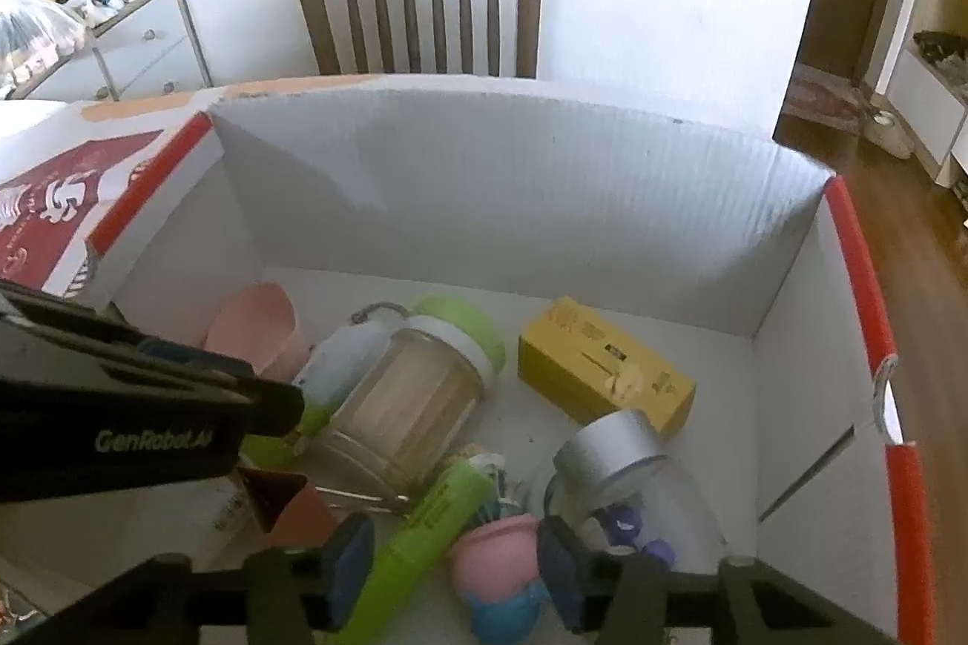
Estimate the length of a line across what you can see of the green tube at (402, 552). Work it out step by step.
Physical size: about 1.6 cm
Endpoints: (389, 542), (426, 572)
Size in the image = sqrt((426 - 389)^2 + (572 - 542)^2) = 48 px
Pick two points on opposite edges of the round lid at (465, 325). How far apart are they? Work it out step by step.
Physical size: about 4.0 cm
Endpoints: (425, 297), (505, 353)
Size in the image = sqrt((505 - 425)^2 + (353 - 297)^2) = 98 px
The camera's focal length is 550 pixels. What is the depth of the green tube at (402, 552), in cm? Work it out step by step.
Distance = focal length * physical size / size in the image = 550 * 1.6 / 48 = 18.3 cm
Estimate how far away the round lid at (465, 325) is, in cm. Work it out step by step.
Distance = focal length * physical size / size in the image = 550 * 4.0 / 98 = 22.4 cm
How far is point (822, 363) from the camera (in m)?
0.17
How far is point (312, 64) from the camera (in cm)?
102.9
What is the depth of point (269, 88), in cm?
43.5
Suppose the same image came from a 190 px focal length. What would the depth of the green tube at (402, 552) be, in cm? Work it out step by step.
Distance = focal length * physical size / size in the image = 190 * 1.6 / 48 = 6.3 cm
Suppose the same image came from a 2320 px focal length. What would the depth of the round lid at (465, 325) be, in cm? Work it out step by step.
Distance = focal length * physical size / size in the image = 2320 * 4.0 / 98 = 94.7 cm
